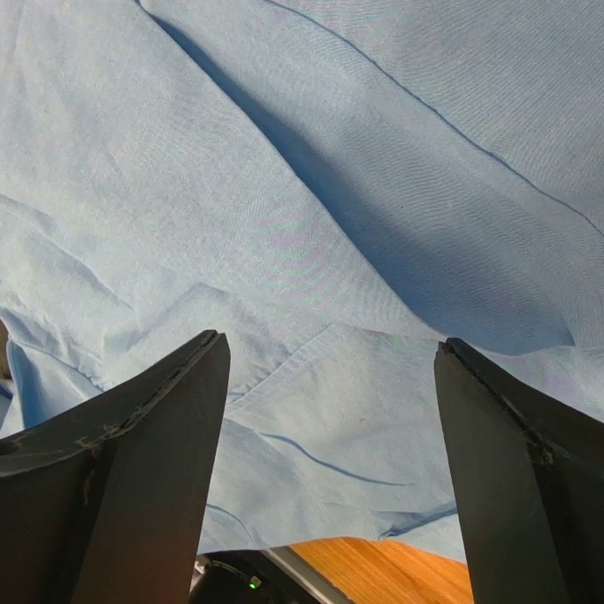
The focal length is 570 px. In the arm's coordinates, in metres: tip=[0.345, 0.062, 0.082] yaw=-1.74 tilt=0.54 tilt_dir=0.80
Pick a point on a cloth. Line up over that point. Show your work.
Cloth: pixel (343, 233)
Where the gripper would land: (419, 232)
Gap right in the image ≈ -0.029 m
Gap up in the image ≈ -0.007 m
Image right, in the arm's axes = (cos(yaw), sin(yaw)) = (cos(-1.74), sin(-1.74)) = (-0.168, -0.986)
Image up, in the arm's axes = (-sin(yaw), cos(yaw)) = (0.986, -0.168)
Move = gap right × image right + gap up × image up = -0.029 × (-0.168, -0.986) + (-0.007) × (0.986, -0.168) = (-0.002, 0.030) m
Goal = tip + move = (0.345, 0.062) + (-0.002, 0.030) = (0.343, 0.092) m
Length of the move = √((-0.002)² + 0.030²) = 0.030 m
Lined up to begin with (within 0.02 m)? 0.030 ≥ 0.02, so no
